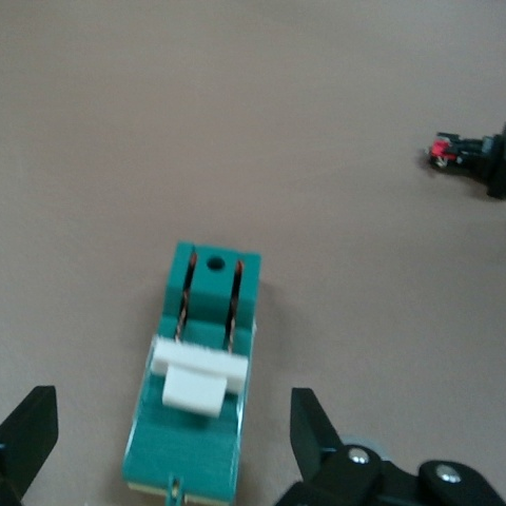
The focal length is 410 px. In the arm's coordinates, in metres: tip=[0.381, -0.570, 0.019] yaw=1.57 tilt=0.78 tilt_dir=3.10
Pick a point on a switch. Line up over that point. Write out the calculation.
Switch: at (198, 423)
Where the gripper would land: (173, 412)
Gap right in the picture ≈ 0.010 m
Gap up in the picture ≈ -0.004 m
Picture right, in the arm's axes = (cos(yaw), sin(yaw)) = (cos(1.57), sin(1.57)) = (0.001, 1.000)
Picture up, in the arm's axes = (-sin(yaw), cos(yaw)) = (-1.000, 0.001)
Move = gap right · picture right + gap up · picture up = 0.010 · (0.001, 1.000) + (-0.004) · (-1.000, 0.001) = (0.004, 0.010) m
New position = tip + move = (0.381, -0.570) + (0.004, 0.010) = (0.385, -0.560) m
Distance to move = √(0.004² + 0.010²) = 0.011 m
Lined up to begin with (within 0.02 m)? 0.011 < 0.02, so yes
